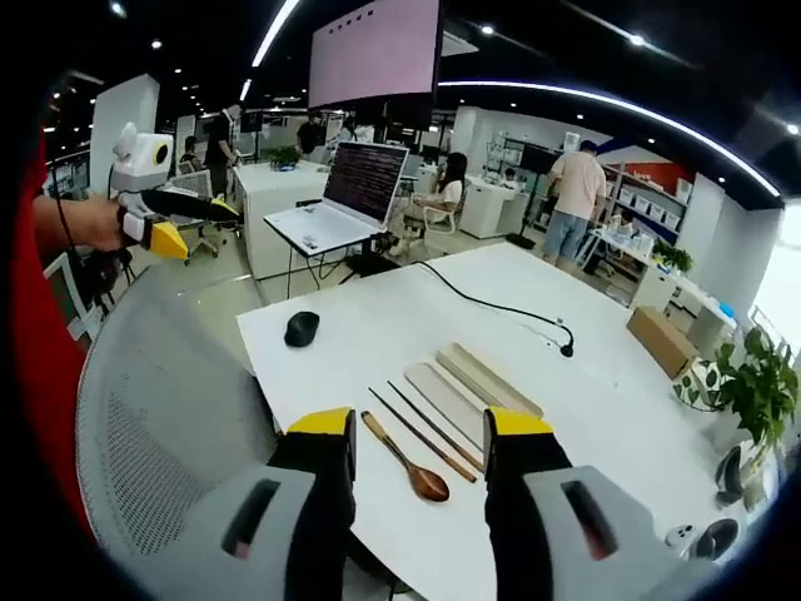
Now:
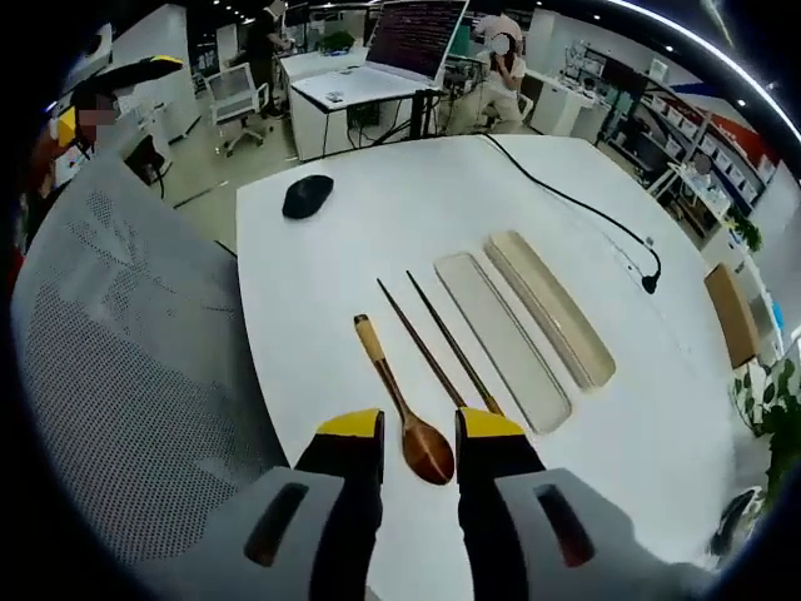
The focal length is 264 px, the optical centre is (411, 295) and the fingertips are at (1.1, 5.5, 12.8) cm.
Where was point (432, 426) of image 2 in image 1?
[428, 469]
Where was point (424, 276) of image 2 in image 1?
[400, 382]
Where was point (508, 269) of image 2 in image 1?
[455, 370]
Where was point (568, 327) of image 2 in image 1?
[504, 397]
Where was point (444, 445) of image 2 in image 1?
[439, 479]
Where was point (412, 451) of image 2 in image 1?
[417, 483]
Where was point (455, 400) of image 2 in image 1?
[440, 455]
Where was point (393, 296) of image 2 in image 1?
[382, 397]
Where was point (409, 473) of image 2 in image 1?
[421, 501]
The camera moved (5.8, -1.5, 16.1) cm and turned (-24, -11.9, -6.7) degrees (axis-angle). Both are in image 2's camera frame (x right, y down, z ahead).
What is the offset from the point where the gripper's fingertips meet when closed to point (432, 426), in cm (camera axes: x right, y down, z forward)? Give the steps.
In image 1: (428, 469)
Lens distortion: too large to triangulate
Depth by eye ≈ 22.7 cm
Right of the camera ≈ 2.0 cm
Down from the camera ≈ 12.4 cm
Offset = (right, down, depth) - fingertips = (2.0, 12.4, 22.7) - (1.1, 5.5, 12.8) = (0.9, 6.9, 9.9) cm
Between the fingers? no
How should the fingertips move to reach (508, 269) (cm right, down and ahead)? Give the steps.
In image 1: (455, 370)
Lens distortion: small
With the camera's turn undone = (455, 370) rotated by (24, 11.9, 6.7) degrees = (509, 266)
Shift in y = 266 - 269 = -3 px, too small to triangulate
Depth by eye ≈ 33.9 cm
Right of the camera ≈ 13.1 cm
Down from the camera ≈ -3.5 cm
Offset = (right, down, depth) - fingertips = (13.1, -3.5, 33.9) - (1.1, 5.5, 12.8) = (12.0, -9.0, 21.1) cm
Between the fingers? no
